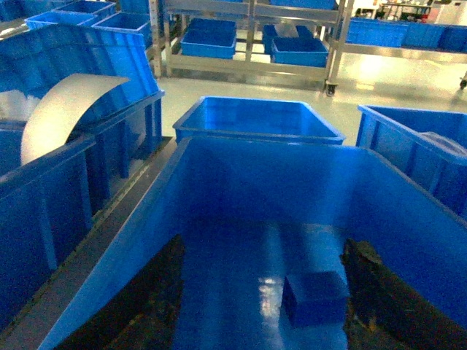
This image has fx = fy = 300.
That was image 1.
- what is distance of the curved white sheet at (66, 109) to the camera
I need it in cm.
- Somewhere near 42.4 cm.
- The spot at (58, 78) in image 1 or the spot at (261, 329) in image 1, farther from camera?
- That would be the spot at (58, 78) in image 1.
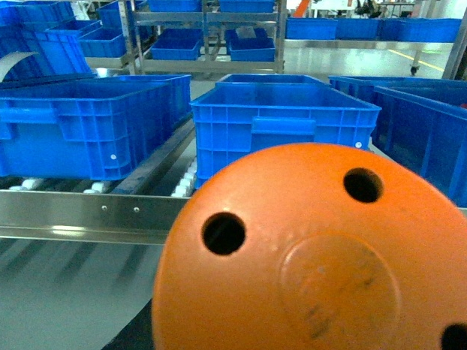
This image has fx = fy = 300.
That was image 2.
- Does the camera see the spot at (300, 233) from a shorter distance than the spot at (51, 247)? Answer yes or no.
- yes
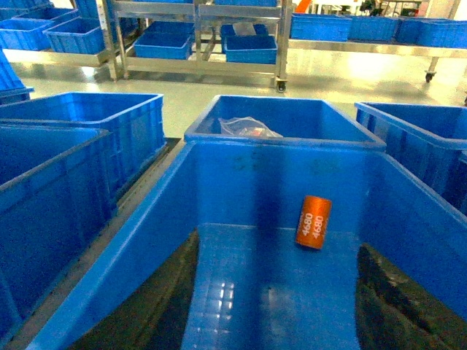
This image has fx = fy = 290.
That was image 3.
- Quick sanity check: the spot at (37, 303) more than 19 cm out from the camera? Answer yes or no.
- yes
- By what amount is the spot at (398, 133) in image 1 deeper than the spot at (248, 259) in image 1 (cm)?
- by 21.4 cm
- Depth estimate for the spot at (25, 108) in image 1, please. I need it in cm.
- 50.3 cm or so.
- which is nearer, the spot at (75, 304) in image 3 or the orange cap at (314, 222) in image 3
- Going with the spot at (75, 304) in image 3.
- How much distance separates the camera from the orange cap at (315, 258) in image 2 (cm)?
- 6.6 cm.
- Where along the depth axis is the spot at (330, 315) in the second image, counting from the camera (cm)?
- The camera is 6.1 cm from the spot at (330, 315) in the second image.
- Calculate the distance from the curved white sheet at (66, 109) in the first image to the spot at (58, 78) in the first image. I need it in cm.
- Best guess: 10.4 cm.
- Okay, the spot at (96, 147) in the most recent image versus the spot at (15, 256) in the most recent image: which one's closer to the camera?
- Looks like the spot at (15, 256) in the most recent image.
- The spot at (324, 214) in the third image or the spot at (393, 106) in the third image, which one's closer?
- The spot at (324, 214) in the third image is the nearer one.
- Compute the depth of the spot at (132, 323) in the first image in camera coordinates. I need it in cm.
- The camera is 6.3 cm from the spot at (132, 323) in the first image.
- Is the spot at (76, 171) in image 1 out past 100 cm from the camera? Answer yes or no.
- no
